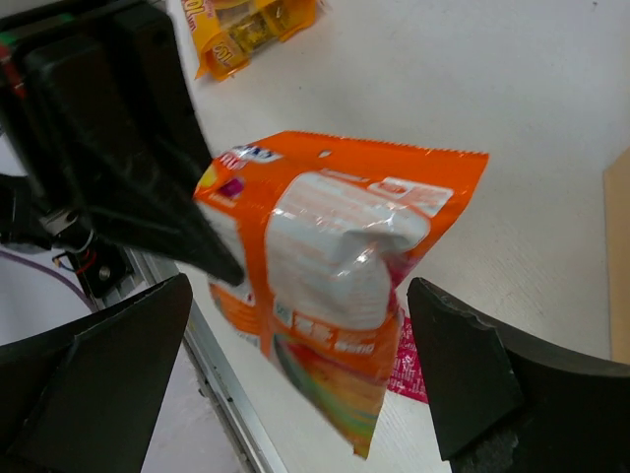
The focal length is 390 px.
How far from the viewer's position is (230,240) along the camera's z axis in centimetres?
17.7

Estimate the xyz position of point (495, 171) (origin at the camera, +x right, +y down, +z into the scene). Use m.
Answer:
(0.178, -0.069, 0.378)

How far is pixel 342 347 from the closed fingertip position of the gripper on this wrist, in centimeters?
3.7

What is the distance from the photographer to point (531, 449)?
0.226 feet

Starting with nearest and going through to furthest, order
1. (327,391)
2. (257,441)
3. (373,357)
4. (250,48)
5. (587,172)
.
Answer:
(373,357) < (327,391) < (587,172) < (257,441) < (250,48)

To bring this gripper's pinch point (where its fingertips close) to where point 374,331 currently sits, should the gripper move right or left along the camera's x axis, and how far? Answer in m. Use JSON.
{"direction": "right", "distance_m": 0.030}

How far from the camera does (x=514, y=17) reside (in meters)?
0.395

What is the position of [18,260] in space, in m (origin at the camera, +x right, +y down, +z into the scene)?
(-0.474, 0.029, 0.608)

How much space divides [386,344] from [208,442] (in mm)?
368

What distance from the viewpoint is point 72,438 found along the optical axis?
7.7 centimetres

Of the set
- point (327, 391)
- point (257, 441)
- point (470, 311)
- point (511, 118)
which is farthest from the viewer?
point (257, 441)

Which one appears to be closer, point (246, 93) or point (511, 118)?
point (511, 118)

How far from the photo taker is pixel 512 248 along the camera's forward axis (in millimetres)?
361

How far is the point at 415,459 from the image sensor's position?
0.361 metres

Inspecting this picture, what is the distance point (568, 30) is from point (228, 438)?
1.815 ft

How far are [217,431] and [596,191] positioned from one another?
0.459m

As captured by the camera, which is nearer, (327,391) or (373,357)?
(373,357)

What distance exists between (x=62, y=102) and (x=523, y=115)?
38.8cm

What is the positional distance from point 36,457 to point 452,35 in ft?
1.572

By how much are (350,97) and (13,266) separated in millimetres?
602

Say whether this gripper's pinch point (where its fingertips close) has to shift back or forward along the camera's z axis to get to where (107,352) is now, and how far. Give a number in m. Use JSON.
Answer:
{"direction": "back", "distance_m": 0.060}

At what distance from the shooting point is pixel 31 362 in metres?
0.067

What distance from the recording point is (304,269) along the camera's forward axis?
0.508 feet

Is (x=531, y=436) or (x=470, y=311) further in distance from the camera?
(x=470, y=311)

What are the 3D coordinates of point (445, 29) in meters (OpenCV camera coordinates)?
(0.143, -0.235, 0.421)

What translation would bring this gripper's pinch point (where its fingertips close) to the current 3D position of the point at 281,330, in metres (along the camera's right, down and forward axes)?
(-0.011, 0.027, 0.041)

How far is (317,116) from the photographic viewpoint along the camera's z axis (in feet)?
1.515
